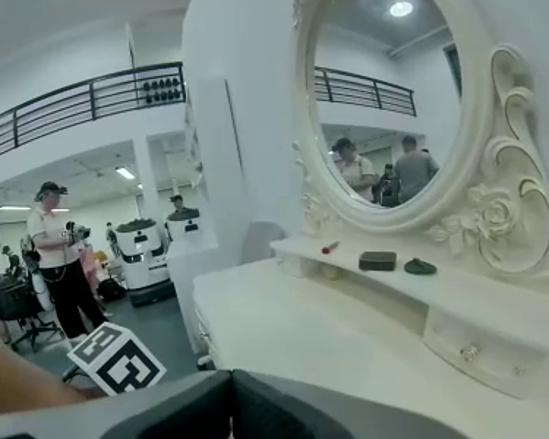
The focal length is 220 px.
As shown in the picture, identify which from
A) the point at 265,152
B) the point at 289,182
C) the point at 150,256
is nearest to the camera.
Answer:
the point at 289,182

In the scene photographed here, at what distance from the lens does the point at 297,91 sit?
66.8 centimetres

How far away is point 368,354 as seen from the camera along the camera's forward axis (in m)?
0.288

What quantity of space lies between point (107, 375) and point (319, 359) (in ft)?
0.938

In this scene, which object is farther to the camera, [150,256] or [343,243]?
[150,256]

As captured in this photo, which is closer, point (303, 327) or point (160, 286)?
point (303, 327)

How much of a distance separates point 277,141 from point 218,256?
81.5 cm

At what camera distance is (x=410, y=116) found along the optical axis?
42.0 cm

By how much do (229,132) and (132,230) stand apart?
1759 millimetres

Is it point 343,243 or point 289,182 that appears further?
point 289,182

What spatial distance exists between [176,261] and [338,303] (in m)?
1.141

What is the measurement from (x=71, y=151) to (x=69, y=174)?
3.165 feet

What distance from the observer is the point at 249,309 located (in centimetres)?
48.0

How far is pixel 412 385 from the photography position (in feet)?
0.705

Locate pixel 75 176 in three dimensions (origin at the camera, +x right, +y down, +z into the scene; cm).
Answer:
(-380.9, -105.4, 332.6)

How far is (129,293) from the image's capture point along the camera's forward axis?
7.477ft

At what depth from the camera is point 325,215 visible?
0.670 m

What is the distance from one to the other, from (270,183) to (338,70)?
60.9 centimetres

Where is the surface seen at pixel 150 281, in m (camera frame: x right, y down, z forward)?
(-1.497, 0.720, 2.309)

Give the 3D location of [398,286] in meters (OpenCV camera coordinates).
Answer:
(0.197, 0.095, 0.322)

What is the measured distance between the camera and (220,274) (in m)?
0.798

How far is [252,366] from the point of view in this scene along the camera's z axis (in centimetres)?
28.3

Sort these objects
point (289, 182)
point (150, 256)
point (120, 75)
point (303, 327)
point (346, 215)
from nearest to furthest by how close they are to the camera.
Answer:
point (303, 327) < point (346, 215) < point (289, 182) < point (150, 256) < point (120, 75)
